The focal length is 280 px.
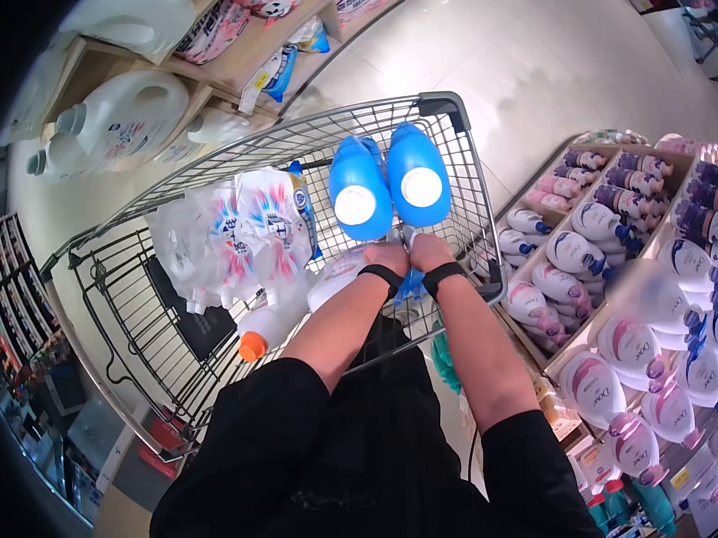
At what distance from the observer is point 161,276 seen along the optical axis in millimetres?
514

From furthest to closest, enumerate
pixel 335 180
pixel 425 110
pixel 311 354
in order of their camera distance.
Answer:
1. pixel 335 180
2. pixel 425 110
3. pixel 311 354

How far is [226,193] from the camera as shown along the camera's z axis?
1.798ft

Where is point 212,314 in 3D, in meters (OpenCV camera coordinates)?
(-0.367, 0.106, 0.608)

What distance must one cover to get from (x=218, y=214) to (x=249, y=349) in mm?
283

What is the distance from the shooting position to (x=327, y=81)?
101.2cm

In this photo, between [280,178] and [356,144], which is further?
[280,178]

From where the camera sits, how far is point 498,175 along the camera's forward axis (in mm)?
1076

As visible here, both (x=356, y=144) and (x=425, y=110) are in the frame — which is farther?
(x=356, y=144)

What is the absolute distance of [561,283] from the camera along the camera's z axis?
620 mm

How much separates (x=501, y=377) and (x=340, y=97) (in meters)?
1.179

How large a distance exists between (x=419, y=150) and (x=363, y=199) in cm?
12.7

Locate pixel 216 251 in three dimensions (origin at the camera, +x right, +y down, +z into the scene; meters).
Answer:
(-0.301, -0.038, 0.523)

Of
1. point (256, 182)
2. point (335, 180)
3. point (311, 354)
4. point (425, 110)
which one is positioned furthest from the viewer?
point (256, 182)

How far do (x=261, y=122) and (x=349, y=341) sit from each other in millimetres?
1007

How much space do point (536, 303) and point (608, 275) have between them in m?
0.255

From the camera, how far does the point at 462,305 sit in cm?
33.0

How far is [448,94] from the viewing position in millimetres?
322

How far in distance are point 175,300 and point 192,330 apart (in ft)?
0.257

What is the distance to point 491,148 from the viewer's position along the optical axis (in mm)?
1057

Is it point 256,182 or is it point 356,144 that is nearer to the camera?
point 356,144

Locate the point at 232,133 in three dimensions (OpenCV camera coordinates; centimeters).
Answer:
(-44.3, -45.9, 78.9)

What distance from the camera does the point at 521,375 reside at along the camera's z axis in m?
0.239
